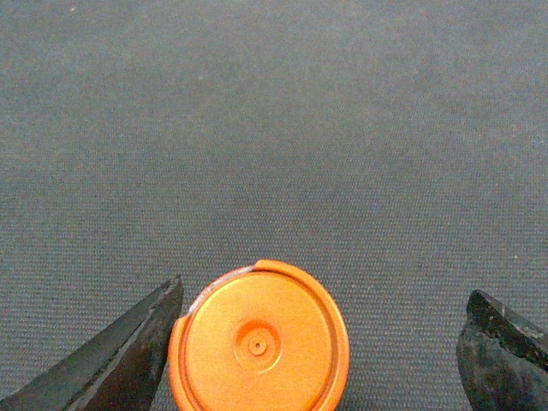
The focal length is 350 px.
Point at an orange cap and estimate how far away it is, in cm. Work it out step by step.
Pixel: (259, 342)
Edge pixels: (171, 335), (347, 335)
Apparent size = 347 - 171 = 176 px
Actual size ≈ 4.3 cm
Depth = focal length · actual size / apparent size = 350 · 4.3 / 176 = 8.6 cm
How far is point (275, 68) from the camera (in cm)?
27.9
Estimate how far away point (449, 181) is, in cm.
21.0
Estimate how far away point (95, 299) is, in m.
0.178
